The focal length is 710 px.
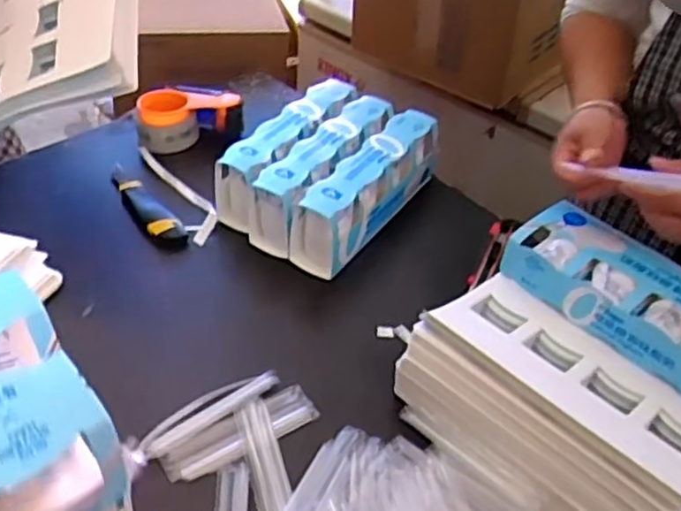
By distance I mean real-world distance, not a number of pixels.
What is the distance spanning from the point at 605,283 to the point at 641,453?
0.163 m

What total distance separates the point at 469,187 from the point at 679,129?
23.25 inches

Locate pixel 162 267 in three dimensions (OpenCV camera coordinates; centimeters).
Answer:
(-22.1, 1.5, 86.8)

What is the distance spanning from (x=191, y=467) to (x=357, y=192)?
36.4 cm

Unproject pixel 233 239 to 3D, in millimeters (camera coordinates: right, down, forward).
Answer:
(-138, -21, 907)

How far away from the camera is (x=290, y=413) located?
70.1 cm

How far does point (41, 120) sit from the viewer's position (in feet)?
8.051

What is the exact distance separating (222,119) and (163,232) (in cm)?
24.4

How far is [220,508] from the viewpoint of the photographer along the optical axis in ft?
2.050

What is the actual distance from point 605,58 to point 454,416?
1.487 ft

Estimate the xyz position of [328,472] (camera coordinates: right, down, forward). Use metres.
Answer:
(-0.012, 0.198, 0.647)

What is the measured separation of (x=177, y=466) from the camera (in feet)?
2.139

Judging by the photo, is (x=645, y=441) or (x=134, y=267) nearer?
(x=645, y=441)

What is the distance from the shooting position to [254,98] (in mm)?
1142

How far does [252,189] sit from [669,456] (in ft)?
1.724

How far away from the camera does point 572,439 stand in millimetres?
601

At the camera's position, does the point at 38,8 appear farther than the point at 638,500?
Yes

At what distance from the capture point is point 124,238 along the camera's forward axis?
0.884 metres

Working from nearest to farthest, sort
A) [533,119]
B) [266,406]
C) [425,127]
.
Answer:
[266,406] < [425,127] < [533,119]

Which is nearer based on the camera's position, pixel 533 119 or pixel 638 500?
pixel 638 500

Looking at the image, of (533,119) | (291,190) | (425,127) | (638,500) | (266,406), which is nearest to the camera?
(638,500)

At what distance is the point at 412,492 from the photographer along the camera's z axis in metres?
0.622

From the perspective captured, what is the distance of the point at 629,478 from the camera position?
57.4 centimetres
